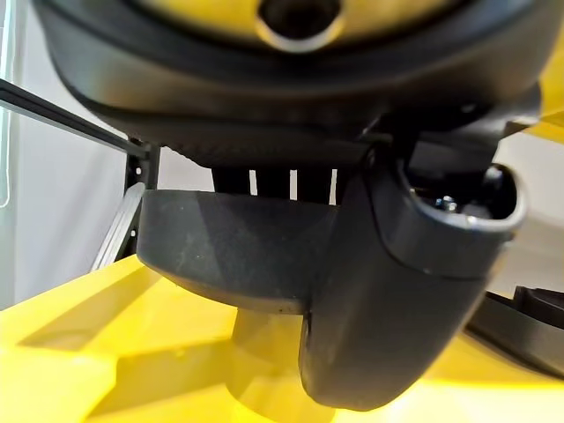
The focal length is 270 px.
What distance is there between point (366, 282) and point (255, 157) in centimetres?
4.7

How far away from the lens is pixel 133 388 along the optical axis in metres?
0.136

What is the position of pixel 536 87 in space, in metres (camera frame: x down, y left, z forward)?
(-0.027, -0.047, 0.051)

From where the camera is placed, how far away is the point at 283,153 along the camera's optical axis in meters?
0.074

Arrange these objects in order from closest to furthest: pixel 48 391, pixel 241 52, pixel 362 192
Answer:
pixel 241 52, pixel 362 192, pixel 48 391

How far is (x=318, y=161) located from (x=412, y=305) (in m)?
0.046

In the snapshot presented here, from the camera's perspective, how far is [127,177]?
55.1cm

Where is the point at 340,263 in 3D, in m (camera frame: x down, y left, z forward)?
(0.011, -0.013, 0.076)

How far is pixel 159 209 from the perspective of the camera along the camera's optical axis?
9.8 centimetres

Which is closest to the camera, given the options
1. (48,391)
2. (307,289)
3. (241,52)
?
(241,52)

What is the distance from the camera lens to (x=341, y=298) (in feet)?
0.255

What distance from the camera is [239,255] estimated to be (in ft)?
0.292

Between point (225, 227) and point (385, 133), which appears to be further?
point (225, 227)

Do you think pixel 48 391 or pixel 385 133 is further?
pixel 48 391

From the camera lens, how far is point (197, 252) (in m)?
0.091

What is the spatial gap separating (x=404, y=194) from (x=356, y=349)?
0.165 feet

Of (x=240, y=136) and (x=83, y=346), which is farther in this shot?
(x=83, y=346)

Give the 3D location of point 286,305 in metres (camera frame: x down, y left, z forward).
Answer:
(0.027, 0.002, 0.090)

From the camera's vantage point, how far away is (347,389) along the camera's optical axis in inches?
3.72

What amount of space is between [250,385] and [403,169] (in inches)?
5.55

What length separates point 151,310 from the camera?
199 millimetres

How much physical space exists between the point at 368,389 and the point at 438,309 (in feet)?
0.145

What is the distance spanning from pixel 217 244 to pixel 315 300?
0.122 feet
